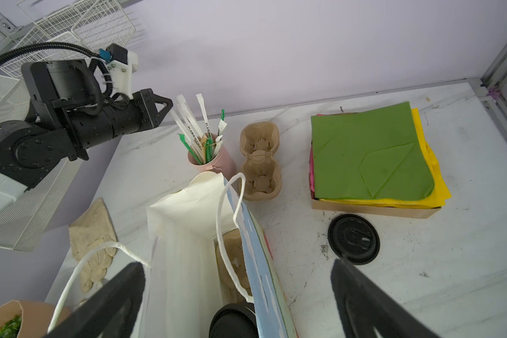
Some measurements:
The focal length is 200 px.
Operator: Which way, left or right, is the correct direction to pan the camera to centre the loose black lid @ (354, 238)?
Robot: right
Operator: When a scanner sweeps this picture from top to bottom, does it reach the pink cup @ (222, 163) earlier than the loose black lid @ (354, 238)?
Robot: yes
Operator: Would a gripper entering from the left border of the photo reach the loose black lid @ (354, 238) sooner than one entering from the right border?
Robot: no
